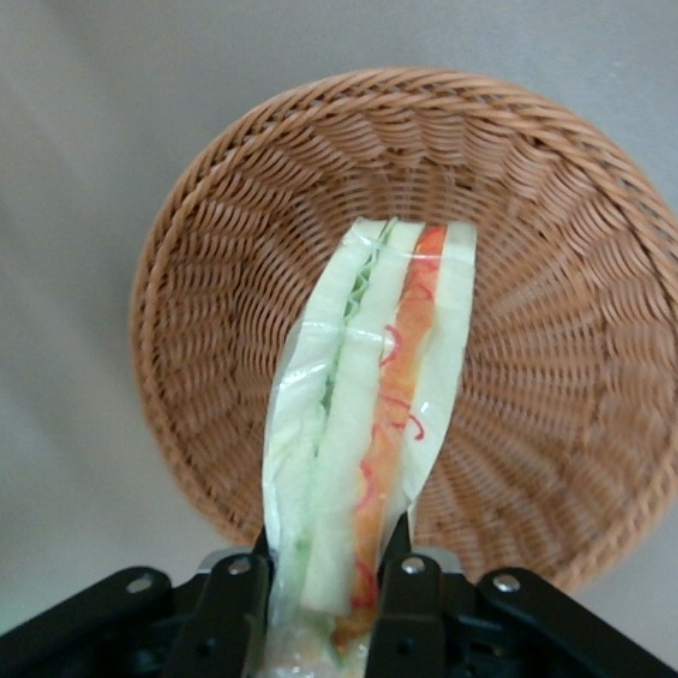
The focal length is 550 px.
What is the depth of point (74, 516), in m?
0.422
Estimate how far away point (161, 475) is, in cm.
39.3
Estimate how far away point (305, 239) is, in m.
0.307
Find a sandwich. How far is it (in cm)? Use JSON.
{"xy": [369, 425], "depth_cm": 14.5}
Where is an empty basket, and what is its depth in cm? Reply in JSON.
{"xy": [578, 341], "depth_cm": 29.1}
